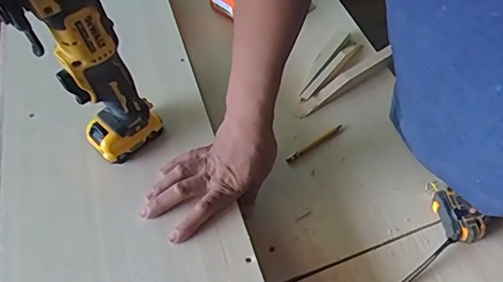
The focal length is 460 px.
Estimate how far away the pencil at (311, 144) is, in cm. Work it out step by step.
Edge pixels: (286, 162), (343, 126)
True size across the line of sight ≈ 9.9 cm
Size in pixels = √((343 - 286)² + (162 - 126)²) = 67 px
Distance = focal length · true size / size in pixels = 460 · 9.9 / 67 = 68.0 cm
